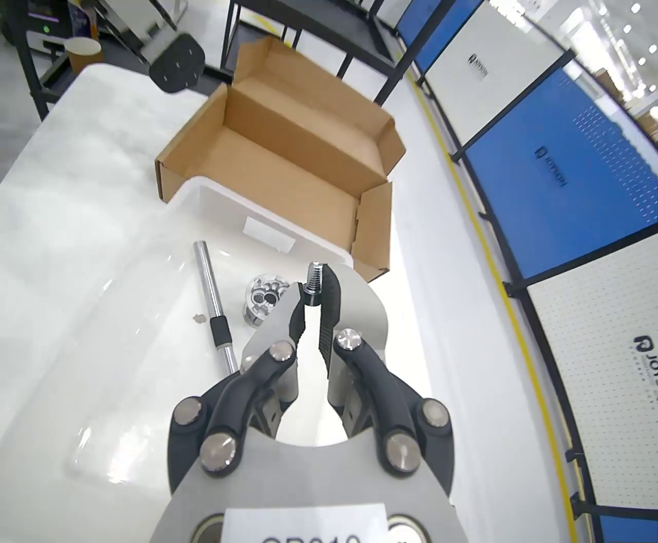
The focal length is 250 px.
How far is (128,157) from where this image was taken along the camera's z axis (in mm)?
320

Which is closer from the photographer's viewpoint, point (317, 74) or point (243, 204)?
point (243, 204)

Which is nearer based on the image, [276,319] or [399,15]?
[276,319]

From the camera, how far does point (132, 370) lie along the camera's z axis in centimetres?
22.9

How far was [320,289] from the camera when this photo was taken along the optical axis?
0.12 metres

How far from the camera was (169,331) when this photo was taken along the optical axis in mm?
258

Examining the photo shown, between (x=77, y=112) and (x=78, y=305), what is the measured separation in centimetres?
28.6

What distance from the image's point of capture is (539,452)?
1.23 meters

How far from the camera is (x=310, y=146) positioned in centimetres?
47.1

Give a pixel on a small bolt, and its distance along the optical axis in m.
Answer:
(312,281), 0.118 m

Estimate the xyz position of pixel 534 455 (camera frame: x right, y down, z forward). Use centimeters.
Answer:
(111.6, 100.1, 119.1)

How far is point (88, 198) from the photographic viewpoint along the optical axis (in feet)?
0.90

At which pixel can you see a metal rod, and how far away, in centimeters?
(208, 288), 28.7 centimeters

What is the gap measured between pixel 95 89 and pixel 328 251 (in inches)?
17.25

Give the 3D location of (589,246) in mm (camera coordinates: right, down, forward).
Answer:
(1669, -117, 1432)

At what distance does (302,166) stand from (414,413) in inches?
19.71

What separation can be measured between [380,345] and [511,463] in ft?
5.28

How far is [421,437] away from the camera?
0.06 meters

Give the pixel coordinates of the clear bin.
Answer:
[103,360]

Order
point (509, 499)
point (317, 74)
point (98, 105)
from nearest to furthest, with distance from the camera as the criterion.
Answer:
point (98, 105) → point (317, 74) → point (509, 499)
